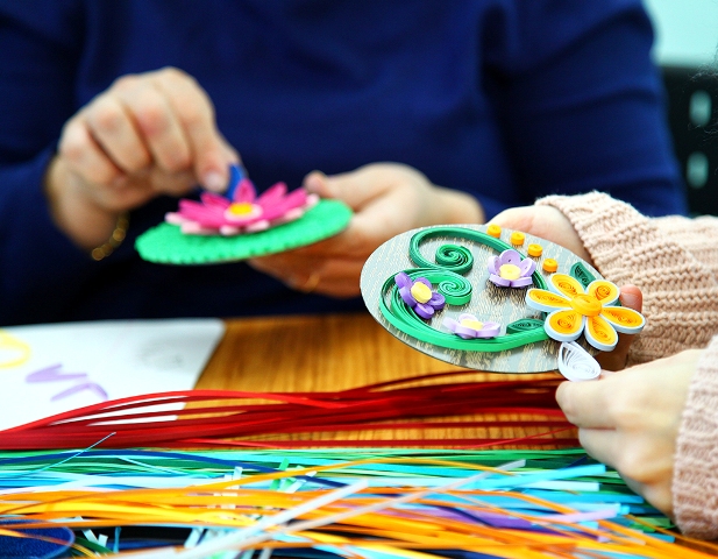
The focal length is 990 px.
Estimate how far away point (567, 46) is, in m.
0.694
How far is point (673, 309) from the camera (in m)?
0.445
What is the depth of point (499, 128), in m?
0.752
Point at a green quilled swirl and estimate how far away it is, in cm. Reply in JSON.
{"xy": [454, 292], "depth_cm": 42.6}
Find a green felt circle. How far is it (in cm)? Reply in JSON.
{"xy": [242, 245], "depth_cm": 52.6}
